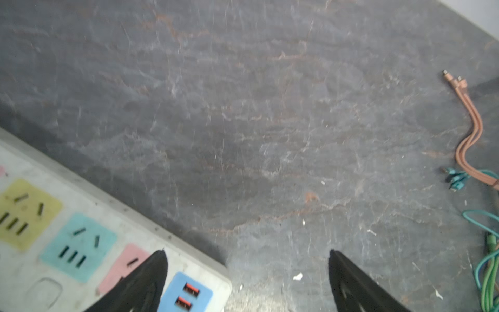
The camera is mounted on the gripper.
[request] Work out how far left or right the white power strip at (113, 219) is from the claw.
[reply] left: 10.1cm
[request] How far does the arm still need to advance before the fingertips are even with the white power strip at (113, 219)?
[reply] 3.9cm
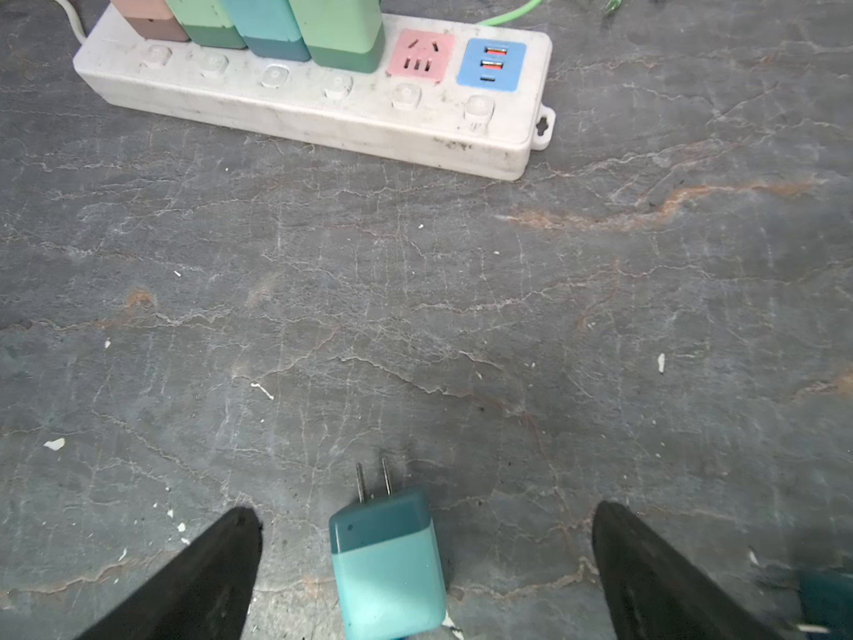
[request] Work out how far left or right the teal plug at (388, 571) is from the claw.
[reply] left: 1.3cm
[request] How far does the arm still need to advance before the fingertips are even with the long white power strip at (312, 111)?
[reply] 17.5cm
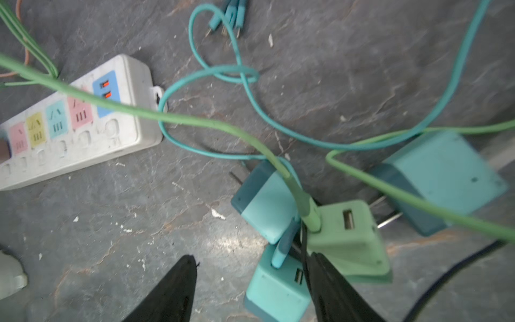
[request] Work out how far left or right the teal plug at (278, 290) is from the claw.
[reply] right: 1.9cm
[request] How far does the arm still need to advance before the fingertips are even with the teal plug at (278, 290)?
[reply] 0.9cm
